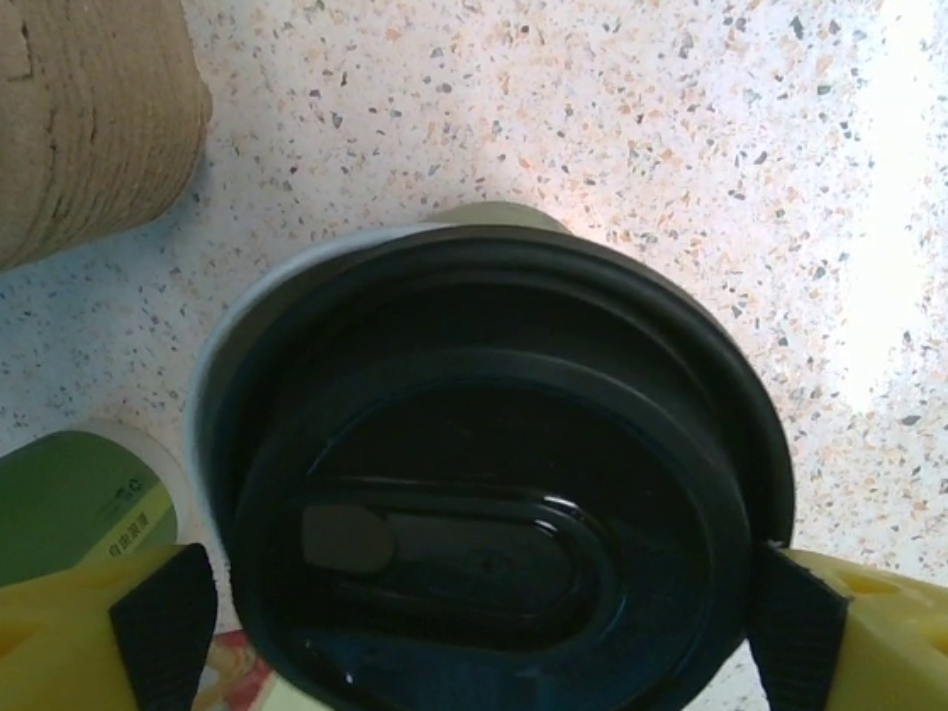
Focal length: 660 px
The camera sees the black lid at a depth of 8.2 cm.
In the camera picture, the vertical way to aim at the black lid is up.
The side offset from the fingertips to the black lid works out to 0.4 cm to the right.
